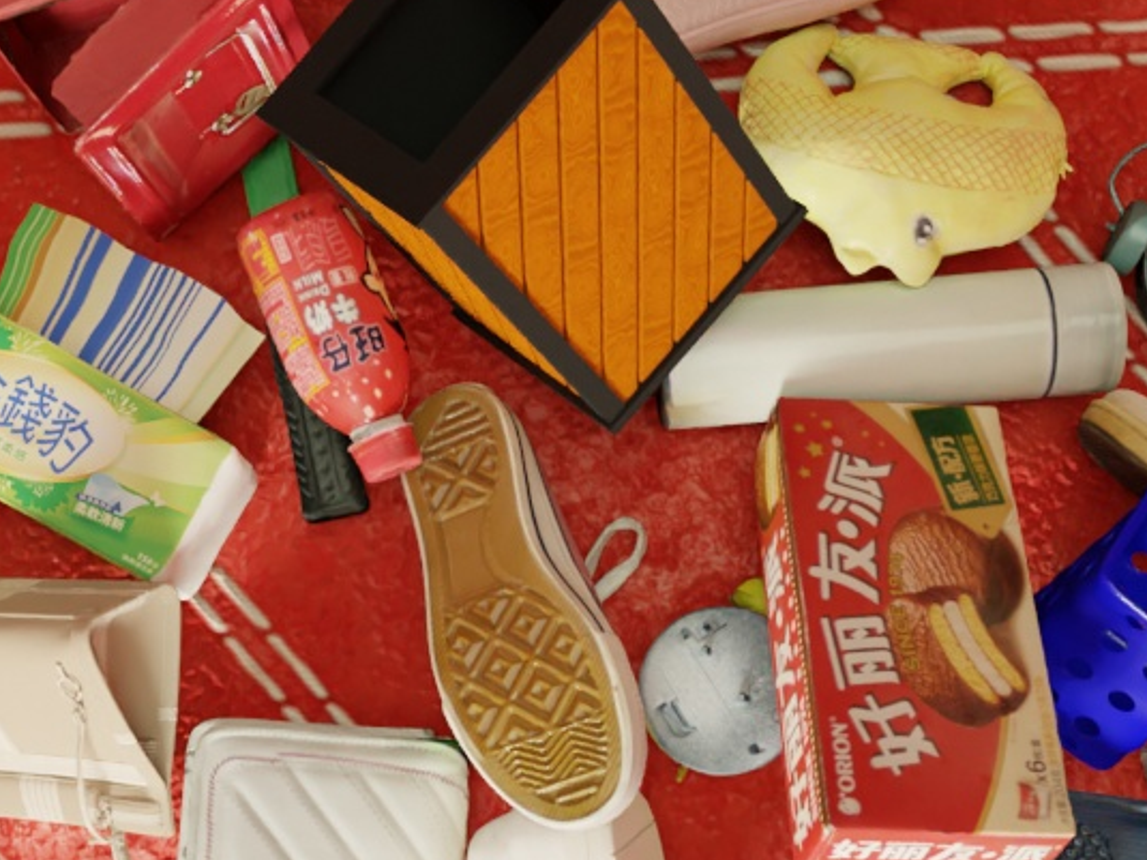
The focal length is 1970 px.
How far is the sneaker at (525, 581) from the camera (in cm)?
96.4
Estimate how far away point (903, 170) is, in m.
0.952
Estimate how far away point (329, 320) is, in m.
0.928
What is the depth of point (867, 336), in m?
0.949
